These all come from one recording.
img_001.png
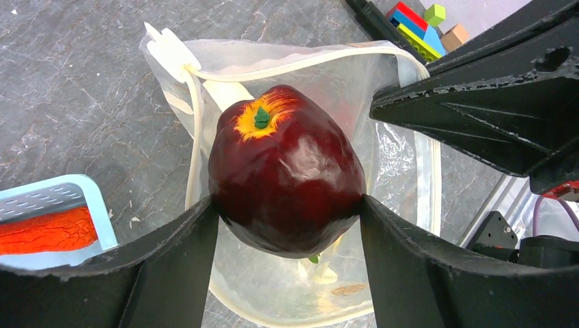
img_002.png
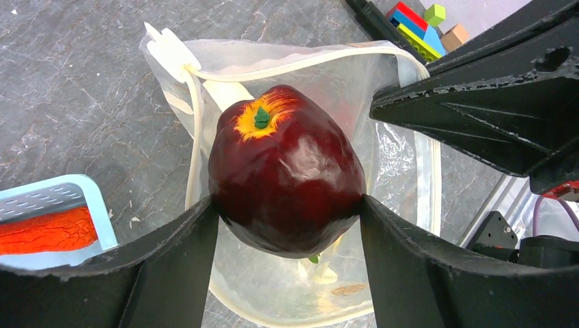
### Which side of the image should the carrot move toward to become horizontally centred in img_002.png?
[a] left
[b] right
[b] right

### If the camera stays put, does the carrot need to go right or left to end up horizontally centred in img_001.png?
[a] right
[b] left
[a] right

